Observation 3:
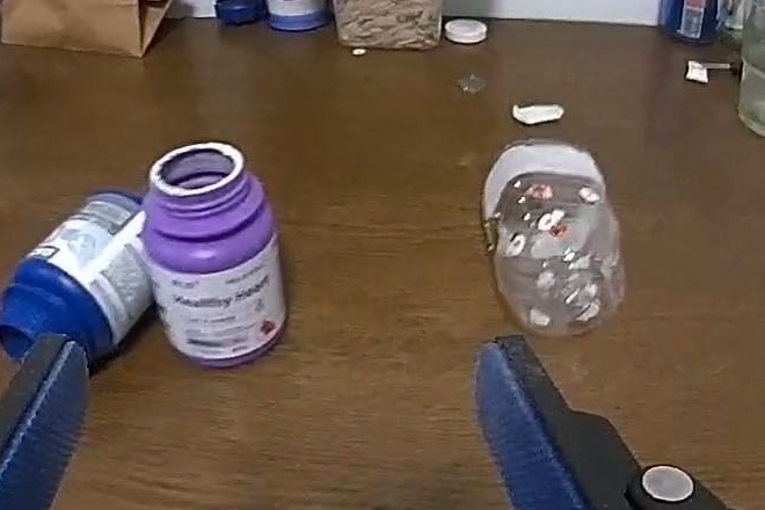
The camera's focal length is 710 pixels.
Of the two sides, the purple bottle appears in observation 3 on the left.
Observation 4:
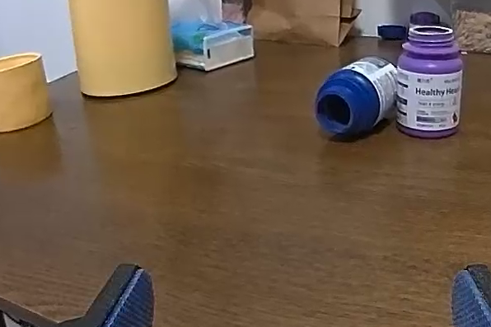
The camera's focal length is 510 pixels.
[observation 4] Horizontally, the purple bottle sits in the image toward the right.
